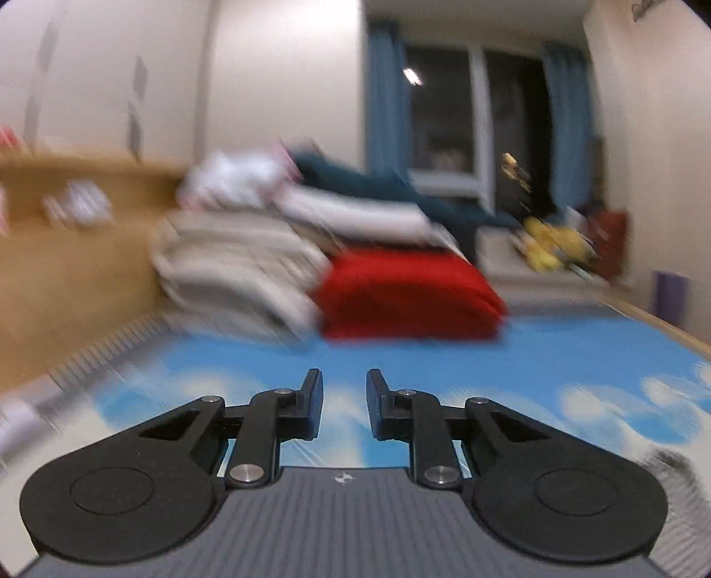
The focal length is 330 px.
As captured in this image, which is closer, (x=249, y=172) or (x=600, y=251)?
(x=249, y=172)

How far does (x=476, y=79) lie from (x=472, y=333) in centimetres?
206.7

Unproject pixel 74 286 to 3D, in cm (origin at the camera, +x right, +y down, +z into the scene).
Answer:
(-76.7, -2.7, 69.0)

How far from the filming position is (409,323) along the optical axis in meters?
0.97

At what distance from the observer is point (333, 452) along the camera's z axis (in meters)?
0.53

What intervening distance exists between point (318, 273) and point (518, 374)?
65.1cm

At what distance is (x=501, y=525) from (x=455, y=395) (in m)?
0.73

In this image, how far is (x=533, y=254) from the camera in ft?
4.97

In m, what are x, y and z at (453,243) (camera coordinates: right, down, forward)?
(0.362, -0.179, 1.081)

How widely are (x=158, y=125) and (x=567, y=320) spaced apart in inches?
76.08

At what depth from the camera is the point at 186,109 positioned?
126.4 cm

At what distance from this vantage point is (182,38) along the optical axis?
1.07m

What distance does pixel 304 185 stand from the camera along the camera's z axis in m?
1.11

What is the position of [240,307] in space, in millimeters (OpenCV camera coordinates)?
(-334, 35, 985)

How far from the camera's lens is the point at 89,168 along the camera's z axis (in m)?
0.69

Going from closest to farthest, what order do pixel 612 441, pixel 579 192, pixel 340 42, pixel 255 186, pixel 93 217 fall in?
pixel 612 441
pixel 93 217
pixel 255 186
pixel 340 42
pixel 579 192

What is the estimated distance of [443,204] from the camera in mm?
1114

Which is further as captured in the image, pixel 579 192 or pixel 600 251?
pixel 579 192

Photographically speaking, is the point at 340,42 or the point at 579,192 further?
the point at 579,192

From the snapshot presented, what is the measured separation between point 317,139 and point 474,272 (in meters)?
0.92

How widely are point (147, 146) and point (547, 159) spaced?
2503 mm

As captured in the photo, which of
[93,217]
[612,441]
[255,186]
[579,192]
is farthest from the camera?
[579,192]

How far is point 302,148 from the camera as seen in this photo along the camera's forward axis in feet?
3.69
